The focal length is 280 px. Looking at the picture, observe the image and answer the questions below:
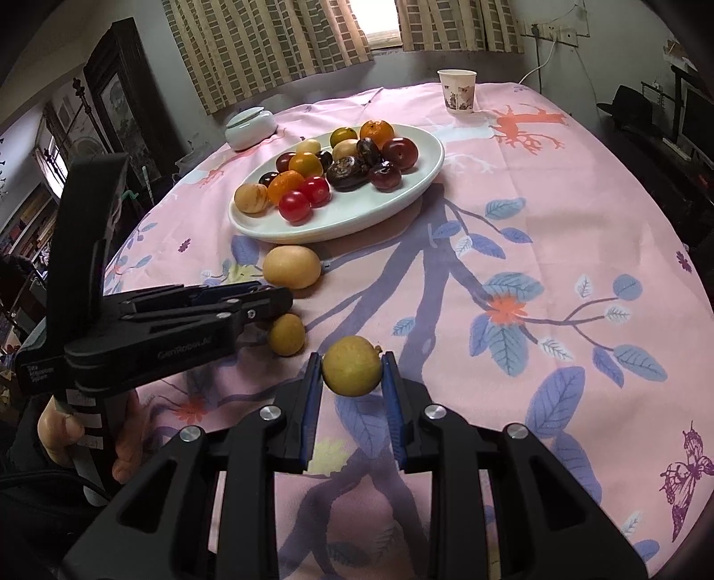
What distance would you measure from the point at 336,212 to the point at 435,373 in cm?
18.7

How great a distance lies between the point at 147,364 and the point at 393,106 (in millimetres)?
622

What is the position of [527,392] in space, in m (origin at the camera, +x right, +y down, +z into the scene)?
(0.093, 0.054, 0.118)

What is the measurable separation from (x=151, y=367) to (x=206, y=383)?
0.348 ft

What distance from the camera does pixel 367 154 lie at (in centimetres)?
27.4

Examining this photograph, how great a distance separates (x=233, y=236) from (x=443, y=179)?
25.1 centimetres

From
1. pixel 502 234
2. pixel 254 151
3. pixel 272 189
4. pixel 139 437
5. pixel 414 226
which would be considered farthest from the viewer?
pixel 254 151

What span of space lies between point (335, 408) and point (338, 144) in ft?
1.008

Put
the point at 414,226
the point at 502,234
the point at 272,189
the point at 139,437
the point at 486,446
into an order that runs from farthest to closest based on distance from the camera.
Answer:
the point at 272,189 > the point at 414,226 > the point at 502,234 > the point at 139,437 > the point at 486,446

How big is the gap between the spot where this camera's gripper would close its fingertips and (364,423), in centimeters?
3.9

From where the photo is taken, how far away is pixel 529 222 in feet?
0.634

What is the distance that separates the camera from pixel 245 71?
94.5 cm

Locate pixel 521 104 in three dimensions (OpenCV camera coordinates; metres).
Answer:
(0.330, -0.367, 0.368)

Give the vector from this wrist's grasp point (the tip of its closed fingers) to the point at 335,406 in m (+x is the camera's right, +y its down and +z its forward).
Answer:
(-0.012, 0.031, 0.023)

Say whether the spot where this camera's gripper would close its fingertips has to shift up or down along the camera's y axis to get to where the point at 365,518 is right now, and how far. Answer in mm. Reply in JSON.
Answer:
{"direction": "down", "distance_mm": 64}

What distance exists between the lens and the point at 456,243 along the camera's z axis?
0.677ft

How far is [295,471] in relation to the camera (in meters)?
0.065

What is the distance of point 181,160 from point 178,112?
64.1cm

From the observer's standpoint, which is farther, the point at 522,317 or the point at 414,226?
the point at 414,226

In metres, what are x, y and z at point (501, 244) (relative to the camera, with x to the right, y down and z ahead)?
(0.117, -0.037, 0.192)

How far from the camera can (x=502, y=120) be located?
0.331m

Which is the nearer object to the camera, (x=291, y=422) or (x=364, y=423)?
(x=291, y=422)

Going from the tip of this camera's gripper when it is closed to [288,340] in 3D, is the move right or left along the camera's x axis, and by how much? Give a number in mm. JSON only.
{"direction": "left", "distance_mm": 44}

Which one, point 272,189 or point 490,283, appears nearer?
point 490,283

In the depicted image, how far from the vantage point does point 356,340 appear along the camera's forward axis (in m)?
0.116

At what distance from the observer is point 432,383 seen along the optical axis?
5.63 inches

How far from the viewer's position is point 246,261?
269 millimetres
